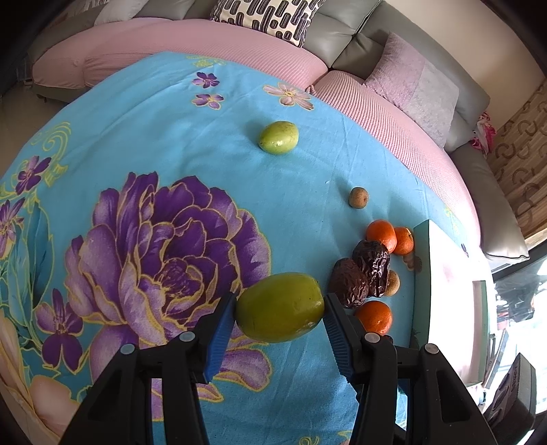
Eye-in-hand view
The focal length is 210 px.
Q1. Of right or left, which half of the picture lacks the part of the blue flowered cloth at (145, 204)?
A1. right

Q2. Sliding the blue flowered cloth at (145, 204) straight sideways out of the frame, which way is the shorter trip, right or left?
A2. left

